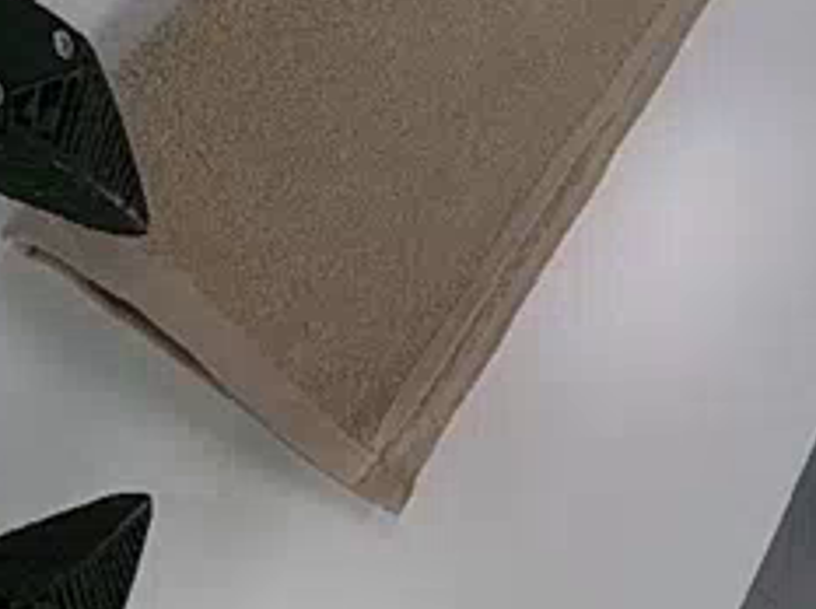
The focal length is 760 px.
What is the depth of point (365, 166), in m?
0.288
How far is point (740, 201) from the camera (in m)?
0.399
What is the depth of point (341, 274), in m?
0.284
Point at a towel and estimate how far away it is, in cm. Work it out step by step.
Position in the image: (383, 92)
Endpoints: (188, 1), (566, 229)
Apparent size = √((566 - 188)² + (229 - 1)²) = 441 px
Physical size ≈ 17.5 cm
Depth = focal length · physical size / apparent size = 760 · 17.5 / 441 = 30.2 cm
